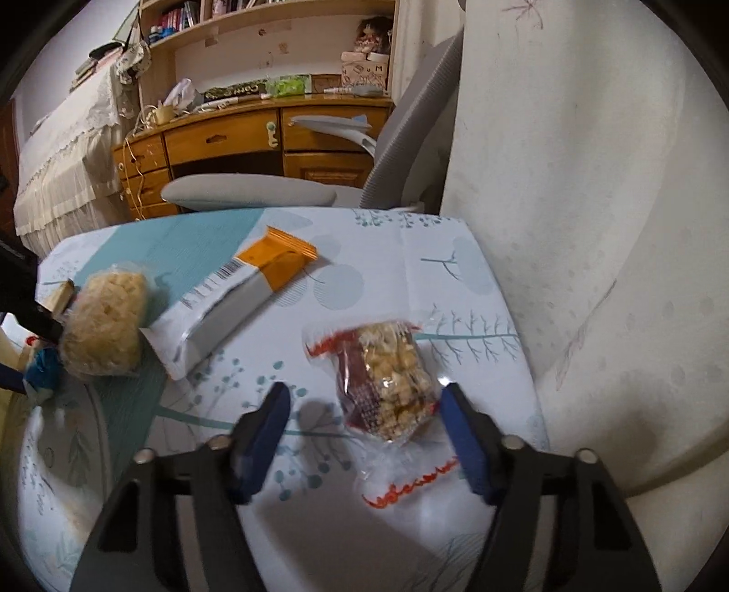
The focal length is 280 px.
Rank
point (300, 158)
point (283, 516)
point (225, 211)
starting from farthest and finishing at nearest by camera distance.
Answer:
point (300, 158)
point (225, 211)
point (283, 516)

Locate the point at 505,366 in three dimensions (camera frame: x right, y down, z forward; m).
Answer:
(0.084, 0.032, 0.151)

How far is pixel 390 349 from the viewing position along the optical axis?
0.120 m

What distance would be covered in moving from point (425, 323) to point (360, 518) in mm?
117

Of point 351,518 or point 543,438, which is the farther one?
point 543,438

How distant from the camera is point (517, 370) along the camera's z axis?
14.9 cm

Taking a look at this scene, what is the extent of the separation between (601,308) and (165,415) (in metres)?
0.235

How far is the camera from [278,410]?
9.6cm

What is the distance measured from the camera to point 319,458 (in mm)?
114

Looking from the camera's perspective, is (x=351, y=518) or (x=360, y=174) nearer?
(x=351, y=518)

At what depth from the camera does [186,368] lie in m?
0.128

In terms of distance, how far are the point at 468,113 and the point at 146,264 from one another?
334 mm

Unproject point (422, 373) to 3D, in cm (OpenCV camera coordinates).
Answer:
(2.4, 2.5, 11.4)

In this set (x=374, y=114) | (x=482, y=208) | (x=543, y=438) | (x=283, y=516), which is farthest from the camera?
(x=374, y=114)

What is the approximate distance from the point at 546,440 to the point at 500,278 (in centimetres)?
16.1

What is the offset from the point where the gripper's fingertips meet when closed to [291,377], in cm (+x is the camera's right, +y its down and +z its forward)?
(-4.0, -0.3, 1.2)

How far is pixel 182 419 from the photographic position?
0.116 m

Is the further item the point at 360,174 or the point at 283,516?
the point at 360,174

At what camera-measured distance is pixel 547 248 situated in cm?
17.5

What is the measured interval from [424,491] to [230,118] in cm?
103.8

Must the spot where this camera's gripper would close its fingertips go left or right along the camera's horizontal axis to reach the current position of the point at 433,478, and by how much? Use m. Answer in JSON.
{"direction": "right", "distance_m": 0.025}

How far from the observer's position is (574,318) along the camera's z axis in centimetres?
16.3

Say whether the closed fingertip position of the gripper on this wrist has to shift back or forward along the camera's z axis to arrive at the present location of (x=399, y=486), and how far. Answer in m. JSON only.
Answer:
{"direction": "back", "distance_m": 0.023}

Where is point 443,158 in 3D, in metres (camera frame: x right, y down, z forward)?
(0.117, -0.233, 0.361)

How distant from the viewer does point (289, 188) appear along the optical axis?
0.915 ft

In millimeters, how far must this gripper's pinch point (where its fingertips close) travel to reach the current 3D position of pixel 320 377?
29

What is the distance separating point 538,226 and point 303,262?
180mm
